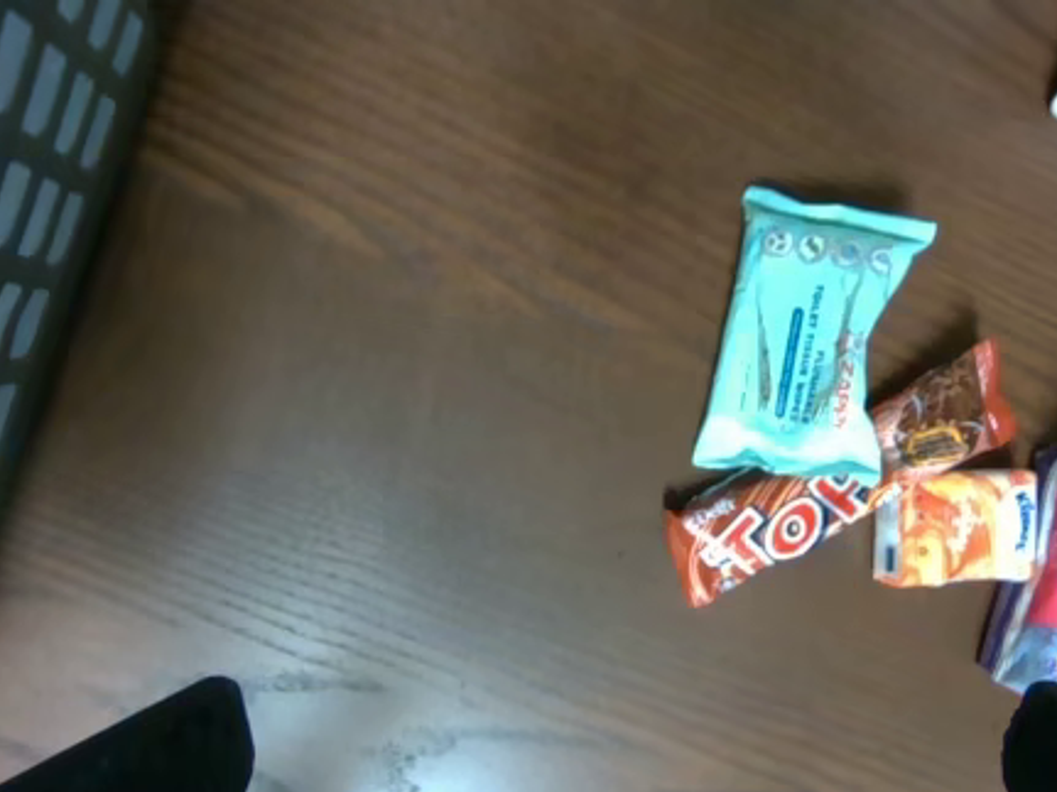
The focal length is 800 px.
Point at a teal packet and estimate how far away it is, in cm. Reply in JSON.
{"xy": [827, 253], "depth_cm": 34.6}
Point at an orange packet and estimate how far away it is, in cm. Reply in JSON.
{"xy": [751, 525], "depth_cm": 36.1}
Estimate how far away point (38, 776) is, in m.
0.07
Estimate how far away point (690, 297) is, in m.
0.37
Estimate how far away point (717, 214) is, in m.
0.37
